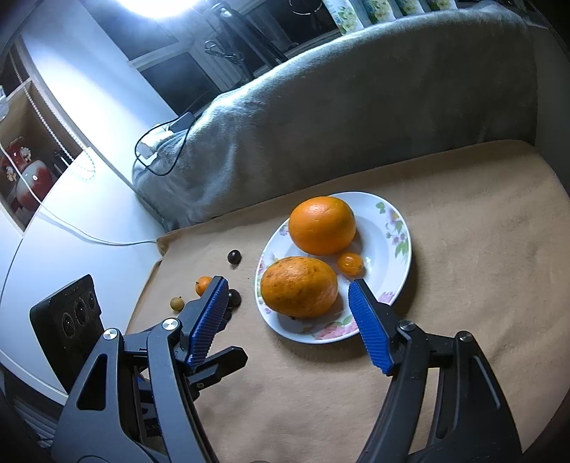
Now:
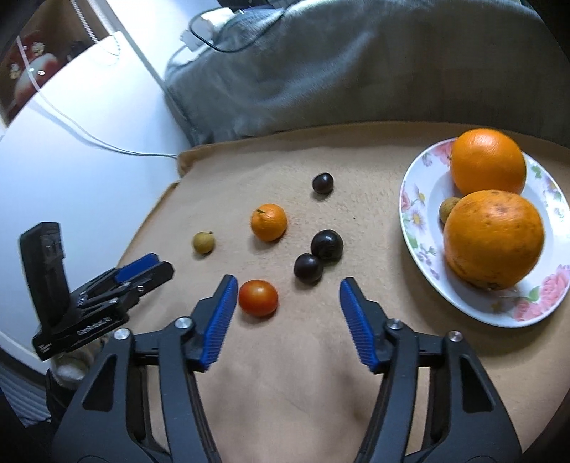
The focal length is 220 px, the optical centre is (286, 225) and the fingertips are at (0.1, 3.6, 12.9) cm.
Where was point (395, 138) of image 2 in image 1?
[280, 209]
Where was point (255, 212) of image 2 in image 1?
[195, 283]
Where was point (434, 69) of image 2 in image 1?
[283, 152]
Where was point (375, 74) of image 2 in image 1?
[248, 172]
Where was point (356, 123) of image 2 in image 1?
[255, 204]
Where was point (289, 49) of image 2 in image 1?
[197, 164]
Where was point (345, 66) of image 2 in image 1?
[229, 172]
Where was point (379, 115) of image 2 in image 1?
[266, 196]
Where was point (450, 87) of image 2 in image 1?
[302, 158]
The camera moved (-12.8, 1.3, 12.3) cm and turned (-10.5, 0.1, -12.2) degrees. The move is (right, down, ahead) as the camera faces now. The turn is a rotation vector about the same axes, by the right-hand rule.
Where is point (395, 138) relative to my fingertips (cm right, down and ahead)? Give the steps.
In image 1: (280, 209)
Lens distortion: too large to triangulate
Depth by eye ≈ 22.4 cm
Right of the camera ≈ 13.0 cm
Down from the camera ≈ -10.3 cm
From the fingertips = (right, down, depth) − fingertips = (13.0, -10.3, 22.4) − (0.1, 3.6, 12.9) = (12.9, -13.9, 9.5) cm
Between the fingers? no
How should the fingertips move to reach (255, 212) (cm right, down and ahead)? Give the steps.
In image 1: (195, 283)
Lens distortion: too large to triangulate
Depth by eye ≈ 21.4 cm
Right of the camera = (x − centre x) × depth ÷ focal length = (255 − 286) × 21.4 ÷ 220 = -3.0 cm
Down from the camera = (y − centre y) × depth ÷ focal length = (212 − 225) × 21.4 ÷ 220 = -1.3 cm
From the fingertips = (right, down, depth) − fingertips = (-3.0, -1.3, 21.4) − (0.1, 3.6, 12.9) = (-3.1, -4.9, 8.5) cm
Between the fingers? no
